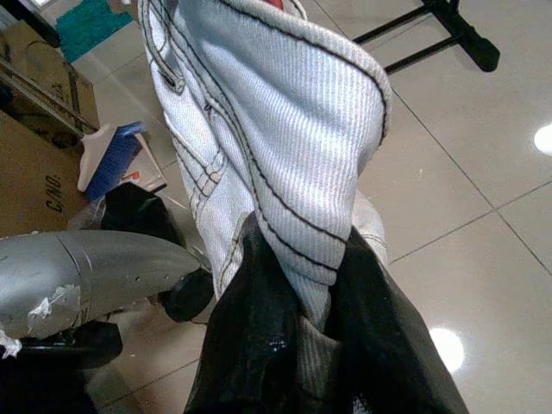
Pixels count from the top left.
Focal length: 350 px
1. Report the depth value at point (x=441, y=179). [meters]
About 0.823 meters
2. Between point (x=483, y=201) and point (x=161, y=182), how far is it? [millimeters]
About 880 millimeters
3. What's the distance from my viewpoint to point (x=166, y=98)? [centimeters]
About 13.5 centimeters
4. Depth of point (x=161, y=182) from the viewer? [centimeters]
About 108.4 centimeters
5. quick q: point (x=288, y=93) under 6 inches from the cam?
Yes
